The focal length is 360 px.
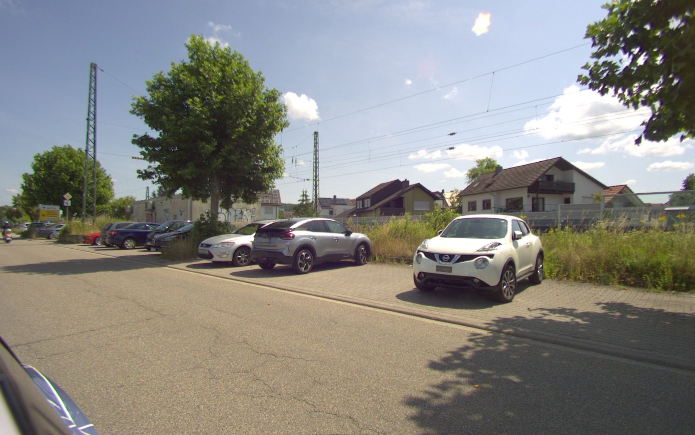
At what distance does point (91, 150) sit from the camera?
27548mm

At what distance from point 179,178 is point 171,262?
312 cm

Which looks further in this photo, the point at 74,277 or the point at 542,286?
the point at 74,277

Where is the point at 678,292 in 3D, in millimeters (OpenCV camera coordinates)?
(6683, 1468, 7168)

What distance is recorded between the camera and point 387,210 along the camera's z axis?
47.6m

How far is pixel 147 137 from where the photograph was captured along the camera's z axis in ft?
46.5

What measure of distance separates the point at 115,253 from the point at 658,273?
20.9 m

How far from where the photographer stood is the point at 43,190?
1378 inches

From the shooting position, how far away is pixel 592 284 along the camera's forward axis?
324 inches

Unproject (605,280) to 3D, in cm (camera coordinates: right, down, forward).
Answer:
(609, 144, 836)

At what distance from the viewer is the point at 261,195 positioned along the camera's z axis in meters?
17.7

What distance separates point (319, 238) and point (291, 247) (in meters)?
1.13

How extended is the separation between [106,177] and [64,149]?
464 cm

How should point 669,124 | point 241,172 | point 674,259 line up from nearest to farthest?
point 669,124 < point 674,259 < point 241,172

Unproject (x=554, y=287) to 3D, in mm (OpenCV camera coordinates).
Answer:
(4697, 1532, 7993)

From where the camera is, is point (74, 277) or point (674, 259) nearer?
point (674, 259)

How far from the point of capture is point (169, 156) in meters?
14.0

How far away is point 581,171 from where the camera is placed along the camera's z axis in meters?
42.6

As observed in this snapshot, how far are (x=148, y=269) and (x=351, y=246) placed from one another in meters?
6.65

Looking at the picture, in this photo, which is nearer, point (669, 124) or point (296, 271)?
point (669, 124)

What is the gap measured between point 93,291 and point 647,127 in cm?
1226

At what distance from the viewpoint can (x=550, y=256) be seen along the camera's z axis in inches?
373

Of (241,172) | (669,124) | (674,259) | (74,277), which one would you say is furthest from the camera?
(241,172)
